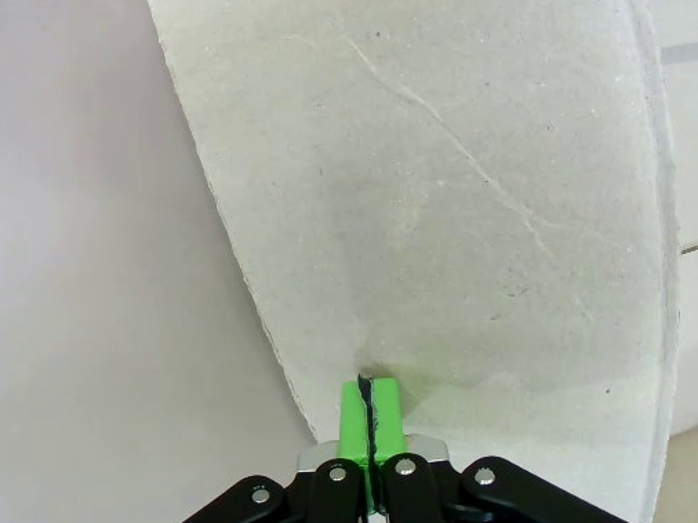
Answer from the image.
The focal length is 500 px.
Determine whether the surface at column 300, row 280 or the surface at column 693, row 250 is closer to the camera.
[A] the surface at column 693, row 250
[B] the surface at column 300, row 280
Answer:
B
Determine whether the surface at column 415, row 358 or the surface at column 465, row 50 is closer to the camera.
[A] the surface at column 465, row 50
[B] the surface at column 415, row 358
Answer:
A
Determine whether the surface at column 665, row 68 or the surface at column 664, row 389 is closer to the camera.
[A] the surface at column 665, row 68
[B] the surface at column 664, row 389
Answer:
B
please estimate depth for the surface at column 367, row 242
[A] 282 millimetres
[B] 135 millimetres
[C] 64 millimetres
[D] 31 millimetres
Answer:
B
